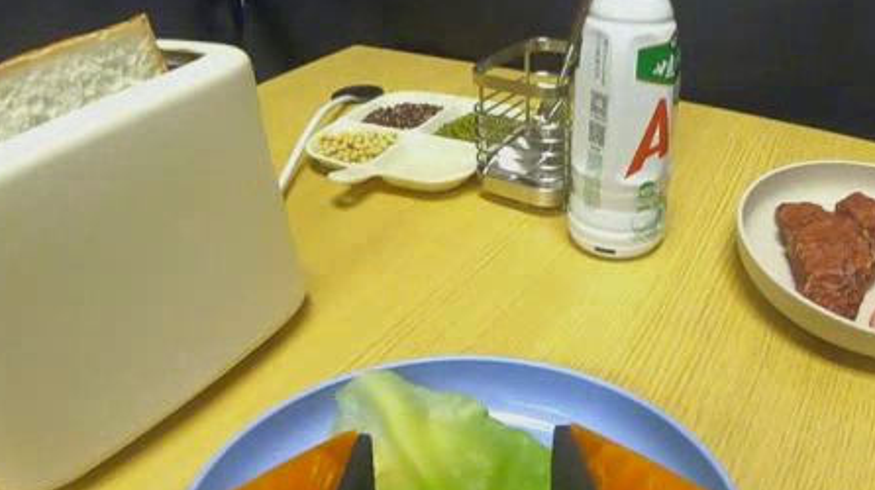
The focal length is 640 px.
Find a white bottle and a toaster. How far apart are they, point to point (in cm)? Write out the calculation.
White bottle: at (624, 98), depth: about 34.0 cm
Toaster: at (57, 275), depth: about 21.5 cm
Gap across the image: about 26.5 cm
Depth gap = 34.0 - 21.5 = 12.5 cm
Total distance = sqrt(gap across the image^2 + depth gap^2) = sqrt(26.5^2 + 12.5^2) = 29.3 cm
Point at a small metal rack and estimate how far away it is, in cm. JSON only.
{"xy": [518, 122], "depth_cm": 45.0}
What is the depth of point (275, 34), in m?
0.953
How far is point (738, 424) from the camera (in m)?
0.265
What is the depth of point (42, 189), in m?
0.200
